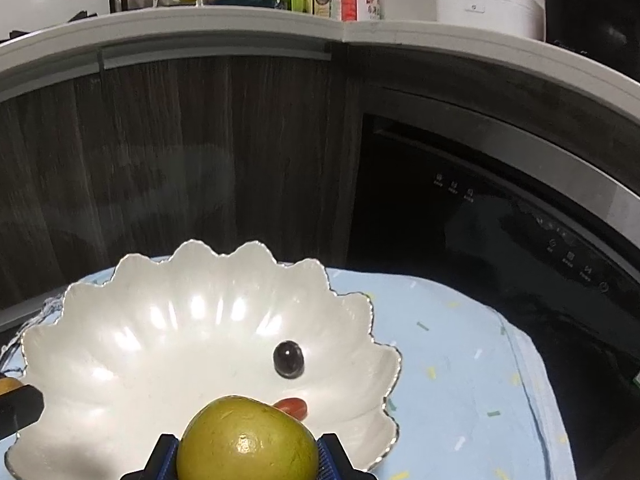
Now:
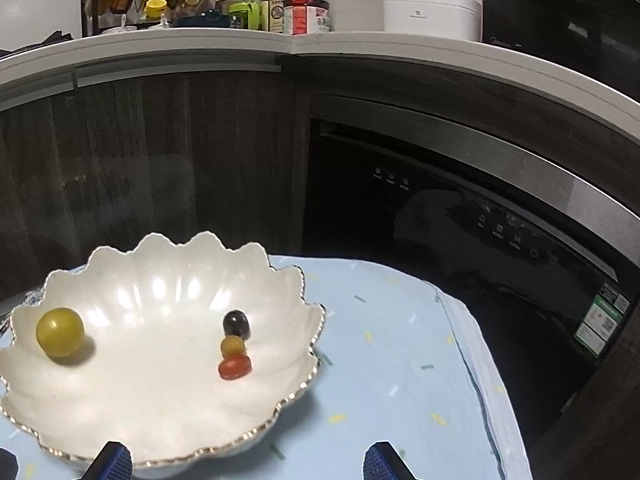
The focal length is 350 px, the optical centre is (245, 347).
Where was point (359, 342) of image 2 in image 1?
[424, 381]
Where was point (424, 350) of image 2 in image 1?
[490, 392]
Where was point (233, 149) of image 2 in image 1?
[277, 143]
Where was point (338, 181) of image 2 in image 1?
[392, 184]
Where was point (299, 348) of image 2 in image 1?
[368, 397]
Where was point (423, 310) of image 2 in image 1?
[488, 343]
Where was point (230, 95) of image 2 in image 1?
[276, 83]
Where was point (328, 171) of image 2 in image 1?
[381, 172]
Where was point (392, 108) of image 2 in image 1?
[457, 109]
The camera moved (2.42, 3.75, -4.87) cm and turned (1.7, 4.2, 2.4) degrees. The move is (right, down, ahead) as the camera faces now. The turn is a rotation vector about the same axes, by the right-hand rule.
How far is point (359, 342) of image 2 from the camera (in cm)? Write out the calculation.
In image 1: (424, 381)
Lens distortion: too large to triangulate
Estimated depth ≈ 34.3 cm
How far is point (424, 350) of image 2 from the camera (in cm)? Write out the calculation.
In image 1: (490, 392)
Lens distortion: too large to triangulate
Estimated depth ≈ 32.8 cm
